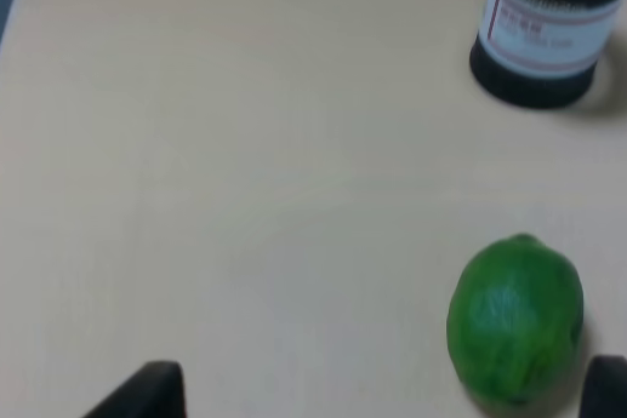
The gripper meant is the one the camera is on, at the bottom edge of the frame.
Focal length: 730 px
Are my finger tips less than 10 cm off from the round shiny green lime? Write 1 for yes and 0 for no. 0
